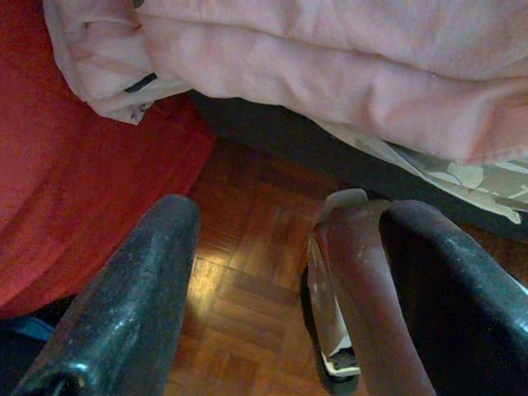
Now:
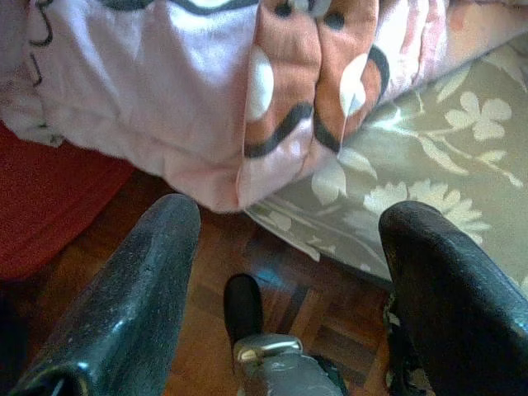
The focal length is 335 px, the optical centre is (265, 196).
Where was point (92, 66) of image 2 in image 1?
out of view
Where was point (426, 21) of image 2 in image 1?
out of view
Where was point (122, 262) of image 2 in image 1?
on the gripper
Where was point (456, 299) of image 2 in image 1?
on the gripper
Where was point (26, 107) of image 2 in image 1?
[112, 59]
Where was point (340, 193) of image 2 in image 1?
out of view
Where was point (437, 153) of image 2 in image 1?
out of view
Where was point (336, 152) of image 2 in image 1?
out of view
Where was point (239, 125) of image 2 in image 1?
out of view
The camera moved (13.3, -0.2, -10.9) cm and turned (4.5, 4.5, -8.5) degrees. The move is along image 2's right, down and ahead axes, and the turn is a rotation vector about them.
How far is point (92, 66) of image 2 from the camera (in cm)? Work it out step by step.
In image 1: out of view, so can't triangulate
Depth ≈ 25.3 cm
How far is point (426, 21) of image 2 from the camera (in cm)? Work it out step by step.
In image 1: out of view, so can't triangulate
Depth ≈ 22.8 cm
